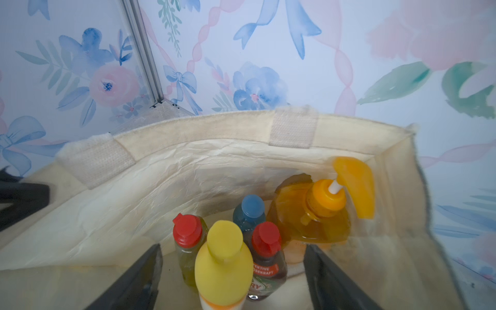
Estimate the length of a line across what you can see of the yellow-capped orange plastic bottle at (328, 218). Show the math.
Real size ≈ 7.8 cm
Endpoints: (313, 182), (338, 241)
Size in the image = sqrt((338 - 313)^2 + (241 - 182)^2) = 64 px
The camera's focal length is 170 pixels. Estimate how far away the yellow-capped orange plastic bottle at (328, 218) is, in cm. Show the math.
Distance from the camera = focal length * real size / size in the image = 170 * 7.8 / 64 = 20.7 cm
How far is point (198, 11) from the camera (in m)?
0.389
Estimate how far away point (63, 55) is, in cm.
41.1
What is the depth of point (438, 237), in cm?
11.6
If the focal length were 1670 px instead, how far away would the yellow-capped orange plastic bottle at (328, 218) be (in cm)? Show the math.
Distance from the camera = focal length * real size / size in the image = 1670 * 7.8 / 64 = 203.5 cm
